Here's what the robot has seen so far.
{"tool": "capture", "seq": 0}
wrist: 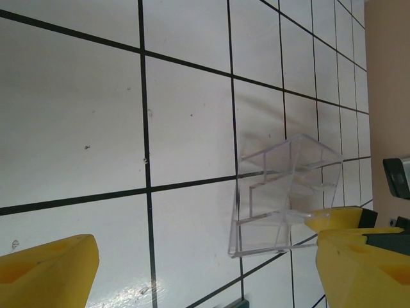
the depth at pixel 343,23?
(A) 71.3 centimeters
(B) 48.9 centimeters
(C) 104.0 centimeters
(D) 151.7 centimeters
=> B
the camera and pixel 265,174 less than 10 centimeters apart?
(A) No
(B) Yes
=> A
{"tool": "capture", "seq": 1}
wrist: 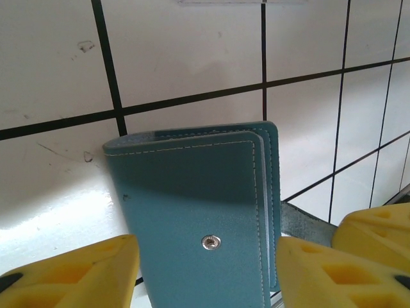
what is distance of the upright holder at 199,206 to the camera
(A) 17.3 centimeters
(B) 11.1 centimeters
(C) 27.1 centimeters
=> B
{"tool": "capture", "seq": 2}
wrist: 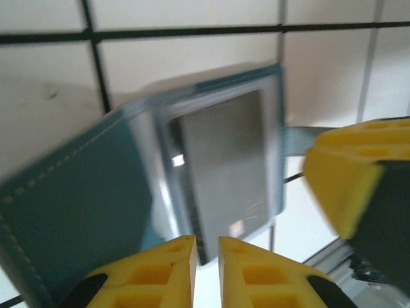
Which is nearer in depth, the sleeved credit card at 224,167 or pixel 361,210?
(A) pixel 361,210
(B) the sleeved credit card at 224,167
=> A
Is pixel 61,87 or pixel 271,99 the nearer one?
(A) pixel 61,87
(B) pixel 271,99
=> A
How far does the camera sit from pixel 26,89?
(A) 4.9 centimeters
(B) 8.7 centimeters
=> B
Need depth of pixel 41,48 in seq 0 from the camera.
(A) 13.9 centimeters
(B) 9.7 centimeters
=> A
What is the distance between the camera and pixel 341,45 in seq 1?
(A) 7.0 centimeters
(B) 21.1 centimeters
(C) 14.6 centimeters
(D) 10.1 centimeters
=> B
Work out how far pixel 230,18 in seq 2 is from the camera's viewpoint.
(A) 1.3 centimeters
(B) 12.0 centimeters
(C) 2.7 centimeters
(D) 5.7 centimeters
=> B
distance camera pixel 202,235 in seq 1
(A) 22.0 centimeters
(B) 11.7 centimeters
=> B
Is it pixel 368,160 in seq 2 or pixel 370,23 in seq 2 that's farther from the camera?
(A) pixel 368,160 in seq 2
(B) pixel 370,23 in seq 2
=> B
